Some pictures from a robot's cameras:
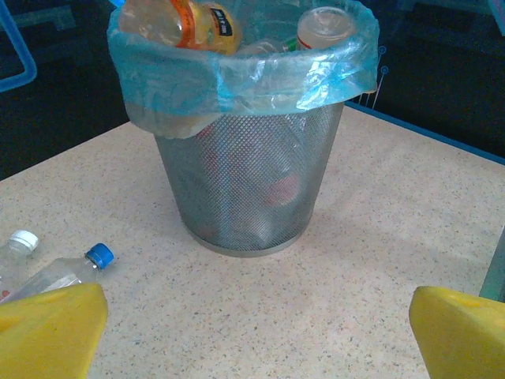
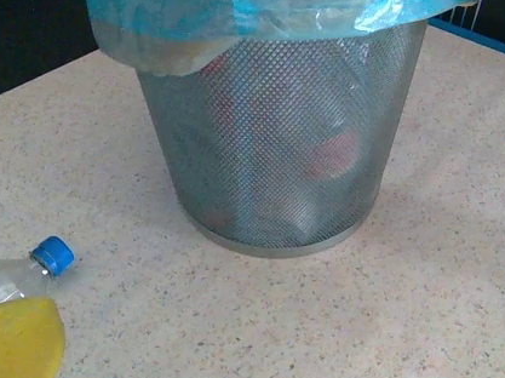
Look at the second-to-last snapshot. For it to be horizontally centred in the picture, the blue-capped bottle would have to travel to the right.
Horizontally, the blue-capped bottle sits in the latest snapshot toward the left.
